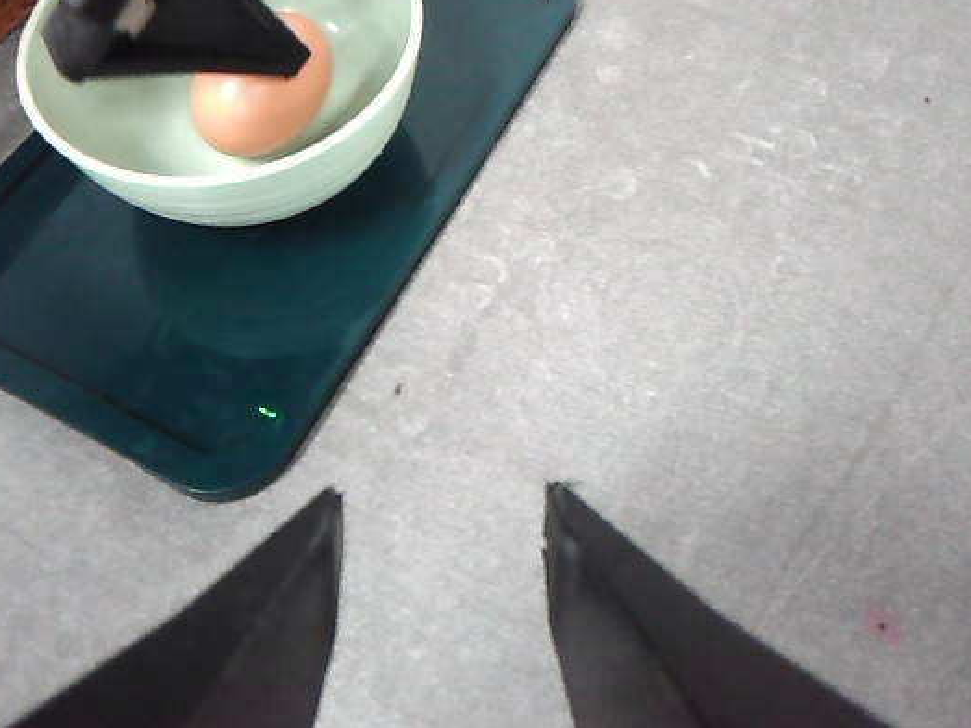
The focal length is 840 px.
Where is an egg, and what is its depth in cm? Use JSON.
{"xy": [249, 115], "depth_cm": 28.4}
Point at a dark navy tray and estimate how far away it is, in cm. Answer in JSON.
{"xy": [195, 347], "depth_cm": 28.5}
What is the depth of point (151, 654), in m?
0.079
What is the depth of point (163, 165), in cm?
30.6
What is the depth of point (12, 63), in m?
0.356
